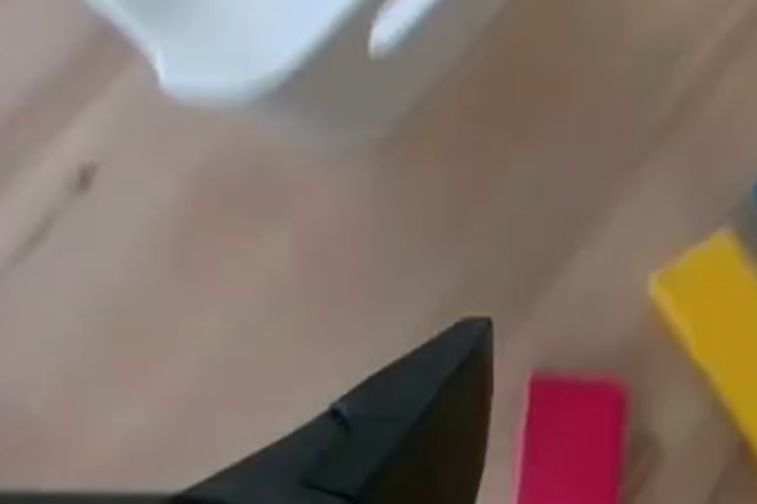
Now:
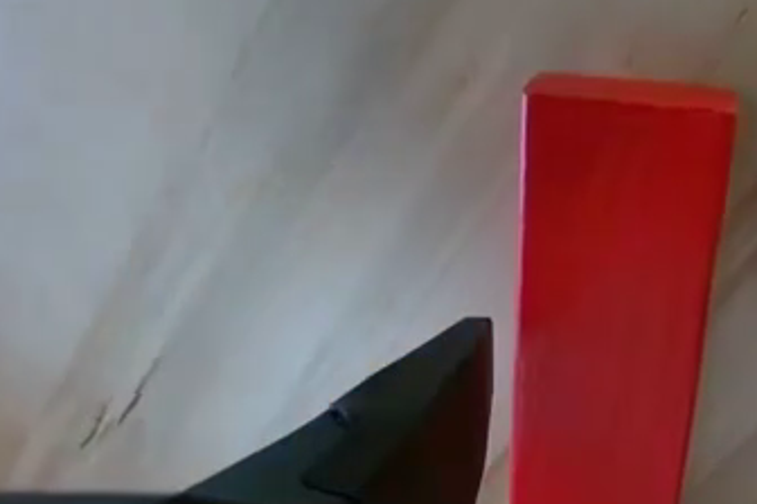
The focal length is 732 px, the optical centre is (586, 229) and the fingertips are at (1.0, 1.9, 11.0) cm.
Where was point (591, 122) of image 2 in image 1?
[557, 393]
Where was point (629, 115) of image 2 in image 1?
[575, 390]
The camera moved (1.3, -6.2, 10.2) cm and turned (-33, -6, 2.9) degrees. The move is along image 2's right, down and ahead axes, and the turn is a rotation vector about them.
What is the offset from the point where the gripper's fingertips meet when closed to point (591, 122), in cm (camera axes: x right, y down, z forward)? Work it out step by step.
Same point in image 1: (557, 393)
Lens distortion: small
Without the rotation = (557, 393) rotated by (33, 6, -2.9) degrees = (634, -44)
Shift in y = -44 − 122 = -166 px
Pixels from centre = -44 − 229 = -273 px
Depth = (focal length × move down − pixels from centre × move ahead) ÷ shift = (732 × (-6.2) − (-273) × 10.2) ÷ (-166) = (-4538.4 − (-2784.6)) ÷ (-166) = -1753.8 ÷ (-166) = 10.6 cm
Right of the camera = (x − centre x) × depth ÷ focal length = (591 − 586) × 10.6 ÷ 732 = 0.1 cm
Down from the camera = (y − centre y) × depth ÷ focal length = (122 − 229) × 10.6 ÷ 732 = -1.5 cm
Offset = (right, down, depth) − fingertips = (0.1, -1.5, 10.6) − (1.0, 1.9, 11.0) = (-0.9, -3.4, -0.4) cm
Between the fingers? no
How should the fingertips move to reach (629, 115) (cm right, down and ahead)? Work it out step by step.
Same point in image 1: (575, 390)
Lens distortion: small
Without the rotation = (575, 390) rotated by (33, 6, -2.9) degrees = (652, -48)
Shift in y = -48 − 115 = -163 px
Pixels from centre = -48 − 229 = -277 px
Depth = (focal length × move down − pixels from centre × move ahead) ÷ shift = (732 × (-6.2) − (-277) × 10.2) ÷ (-163) = (-4538.4 − (-2825.4)) ÷ (-163) = -1713 ÷ (-163) = 10.5 cm
Right of the camera = (x − centre x) × depth ÷ focal length = (629 − 586) × 10.5 ÷ 732 = 0.6 cm
Down from the camera = (y − centre y) × depth ÷ focal length = (115 − 229) × 10.5 ÷ 732 = -1.6 cm
Offset = (right, down, depth) − fingertips = (0.6, -1.6, 10.5) − (1.0, 1.9, 11.0) = (-0.4, -3.5, -0.5) cm
Between the fingers? no
